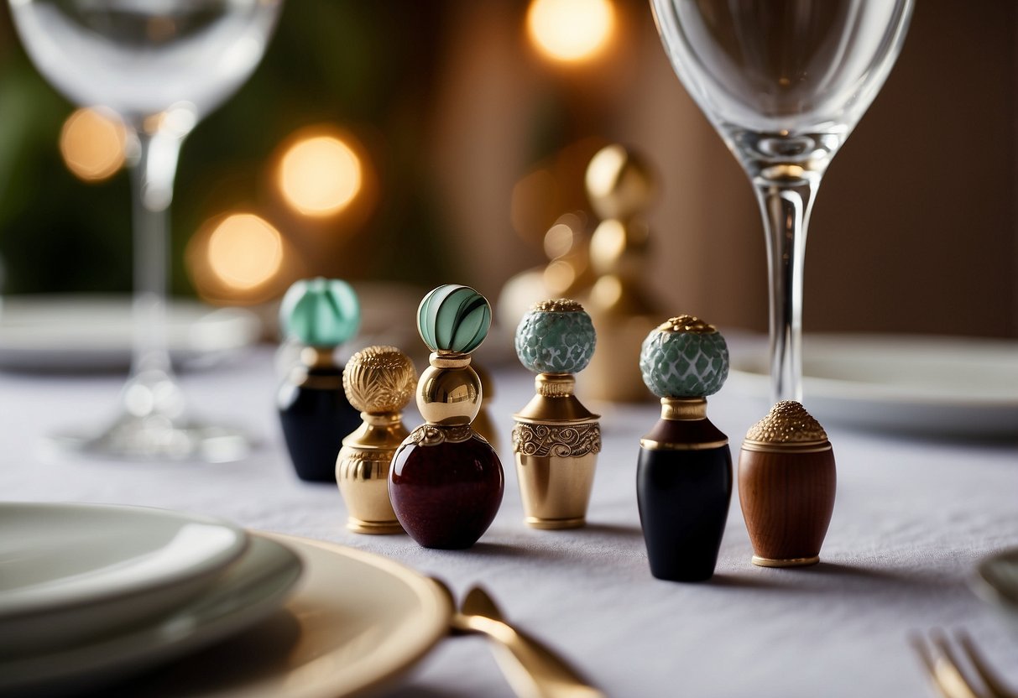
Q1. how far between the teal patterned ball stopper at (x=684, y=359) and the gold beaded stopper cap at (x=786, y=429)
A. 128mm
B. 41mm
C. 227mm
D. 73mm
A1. B

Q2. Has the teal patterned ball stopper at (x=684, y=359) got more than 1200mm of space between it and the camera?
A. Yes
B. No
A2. B

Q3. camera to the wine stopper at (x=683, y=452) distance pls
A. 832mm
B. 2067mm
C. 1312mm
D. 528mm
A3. D

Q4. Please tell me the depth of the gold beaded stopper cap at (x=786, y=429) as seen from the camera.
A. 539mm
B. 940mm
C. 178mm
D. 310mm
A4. A

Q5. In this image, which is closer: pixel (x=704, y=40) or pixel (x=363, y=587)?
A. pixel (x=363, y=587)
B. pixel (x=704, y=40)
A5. A

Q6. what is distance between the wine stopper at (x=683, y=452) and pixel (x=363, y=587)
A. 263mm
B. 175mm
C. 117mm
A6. C

